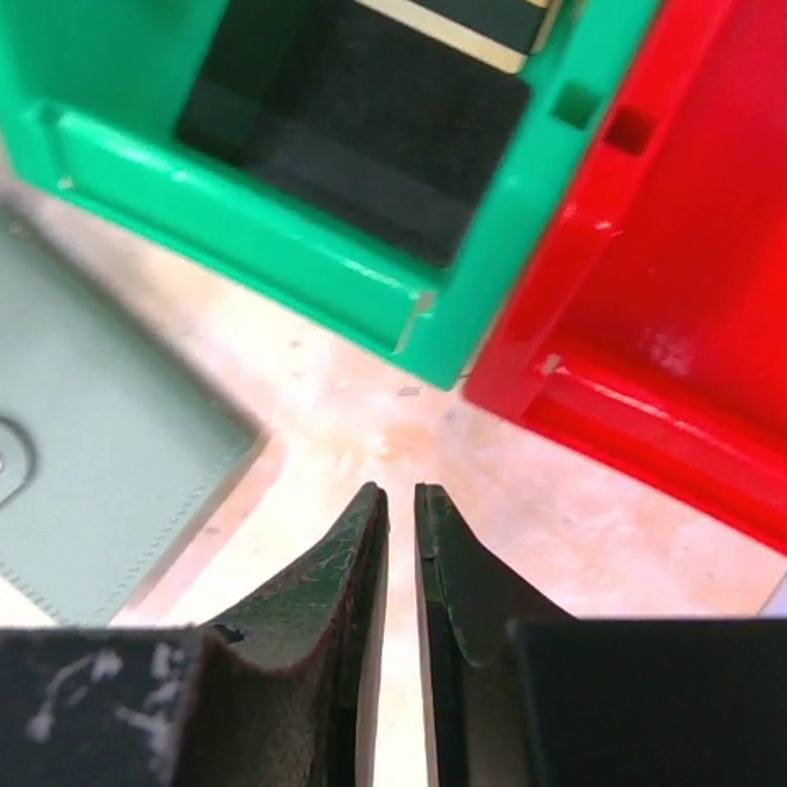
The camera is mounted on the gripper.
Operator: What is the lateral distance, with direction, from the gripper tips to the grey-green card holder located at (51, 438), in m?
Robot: 0.096 meters to the left
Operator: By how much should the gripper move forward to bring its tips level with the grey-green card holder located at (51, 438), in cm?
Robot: about 3.4 centimeters
